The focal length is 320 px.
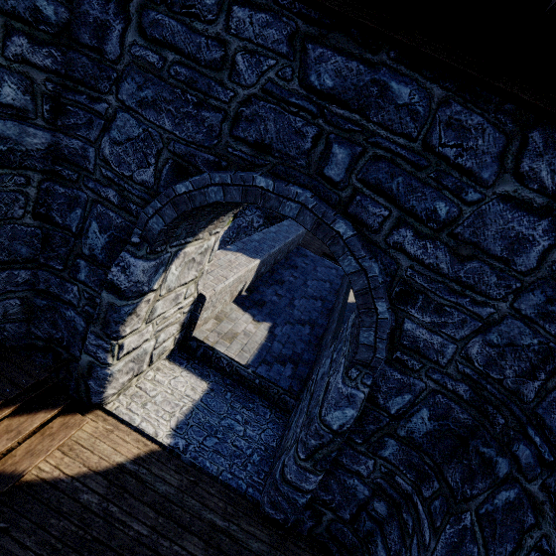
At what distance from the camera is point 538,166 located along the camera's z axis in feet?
8.75

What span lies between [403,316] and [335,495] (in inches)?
114

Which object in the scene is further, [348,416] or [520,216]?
[348,416]

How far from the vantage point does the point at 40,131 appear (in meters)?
3.71

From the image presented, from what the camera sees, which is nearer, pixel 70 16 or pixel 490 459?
pixel 490 459

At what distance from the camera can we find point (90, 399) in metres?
4.82

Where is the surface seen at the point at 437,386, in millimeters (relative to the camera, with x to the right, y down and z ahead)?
(1802, 1229, 3486)

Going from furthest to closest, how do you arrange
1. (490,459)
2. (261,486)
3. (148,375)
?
(148,375) > (261,486) > (490,459)

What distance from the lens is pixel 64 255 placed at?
14.7 ft

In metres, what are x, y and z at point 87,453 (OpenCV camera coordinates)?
(-2.64, 2.45, 4.49)

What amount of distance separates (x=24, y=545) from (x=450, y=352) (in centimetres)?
504

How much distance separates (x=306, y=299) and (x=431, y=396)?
290 inches

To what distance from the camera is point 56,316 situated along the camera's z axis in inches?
192

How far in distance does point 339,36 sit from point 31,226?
13.7 ft

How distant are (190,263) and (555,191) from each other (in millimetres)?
4667

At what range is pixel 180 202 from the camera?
11.9ft

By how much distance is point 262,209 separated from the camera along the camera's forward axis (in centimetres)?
1586

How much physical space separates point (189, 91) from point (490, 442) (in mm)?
4792

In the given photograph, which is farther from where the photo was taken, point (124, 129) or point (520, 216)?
point (124, 129)

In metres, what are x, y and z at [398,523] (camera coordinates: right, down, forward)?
(1.53, 3.10, 3.88)

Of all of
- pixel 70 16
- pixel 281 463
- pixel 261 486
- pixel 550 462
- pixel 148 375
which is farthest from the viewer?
pixel 148 375

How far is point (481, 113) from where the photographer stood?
106 inches

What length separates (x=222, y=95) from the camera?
3.27m
